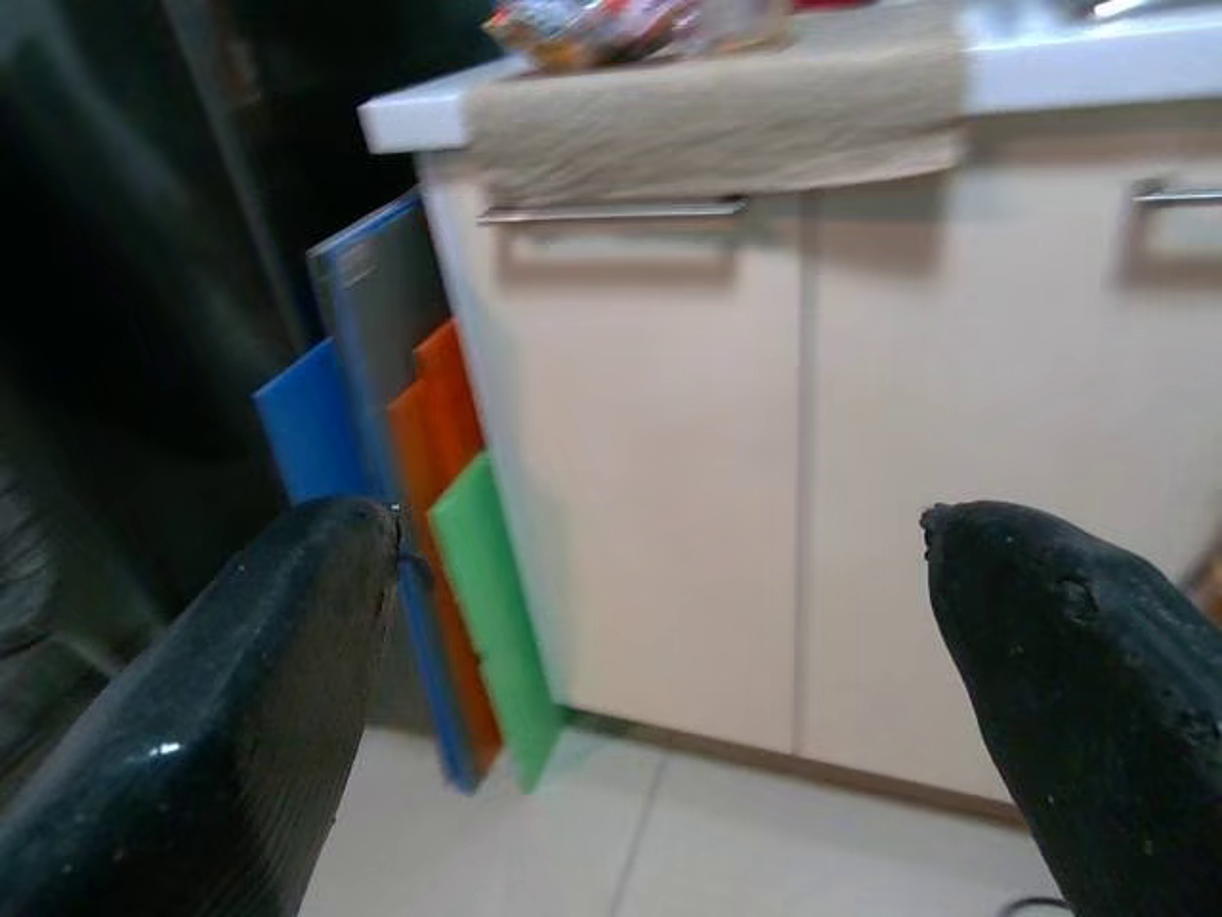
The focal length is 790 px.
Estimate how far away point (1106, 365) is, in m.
0.50
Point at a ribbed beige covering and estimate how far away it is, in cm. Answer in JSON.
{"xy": [854, 104], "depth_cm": 44.6}
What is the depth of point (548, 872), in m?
0.88
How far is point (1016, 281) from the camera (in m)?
0.49
